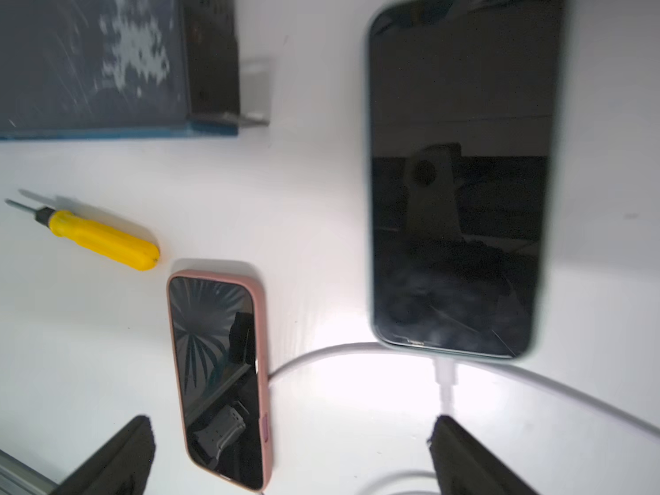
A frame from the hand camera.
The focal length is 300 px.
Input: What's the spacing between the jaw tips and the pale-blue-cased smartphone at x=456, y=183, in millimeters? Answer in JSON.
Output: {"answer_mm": 114}
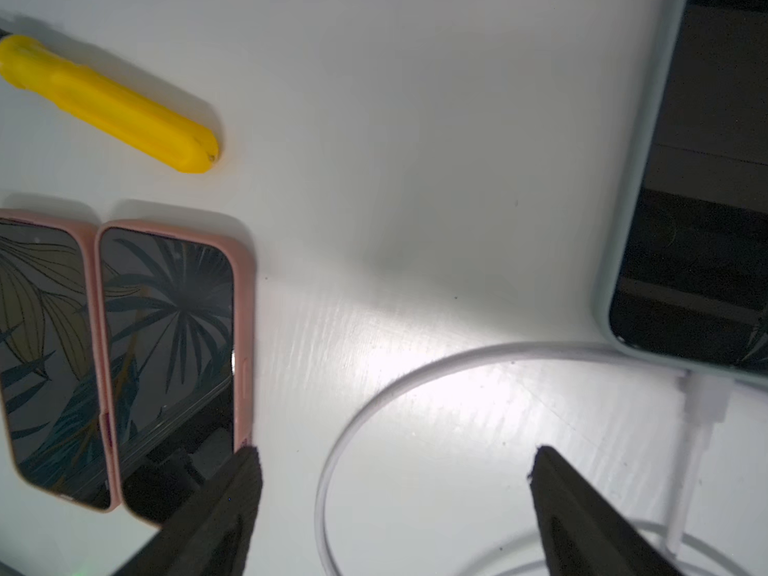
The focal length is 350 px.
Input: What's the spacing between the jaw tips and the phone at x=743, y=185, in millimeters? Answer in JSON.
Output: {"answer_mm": 120}
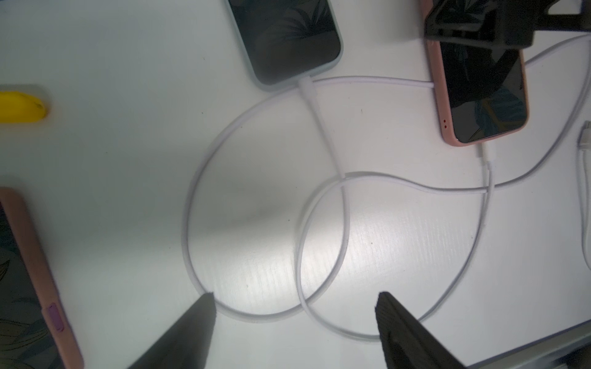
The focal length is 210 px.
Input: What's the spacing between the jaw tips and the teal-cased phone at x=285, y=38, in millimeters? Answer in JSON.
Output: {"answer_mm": 163}
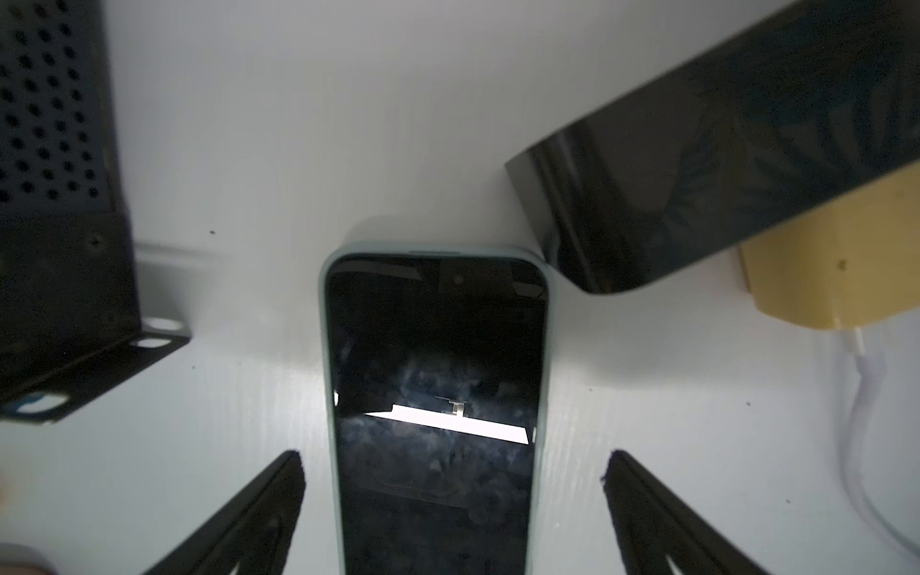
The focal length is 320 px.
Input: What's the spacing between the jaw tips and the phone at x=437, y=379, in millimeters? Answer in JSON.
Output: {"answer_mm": 24}
